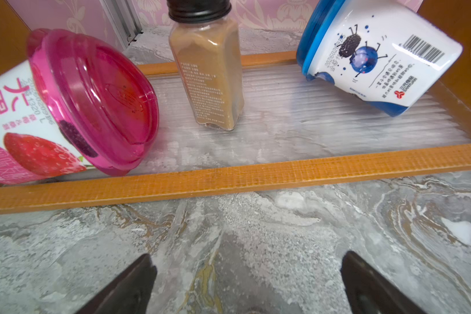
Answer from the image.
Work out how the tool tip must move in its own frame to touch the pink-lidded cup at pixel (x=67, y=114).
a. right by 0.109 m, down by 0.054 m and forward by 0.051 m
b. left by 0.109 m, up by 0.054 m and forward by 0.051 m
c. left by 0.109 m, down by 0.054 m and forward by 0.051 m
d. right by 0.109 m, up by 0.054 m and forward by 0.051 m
b.
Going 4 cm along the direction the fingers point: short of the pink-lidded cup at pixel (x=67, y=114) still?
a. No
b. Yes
b.
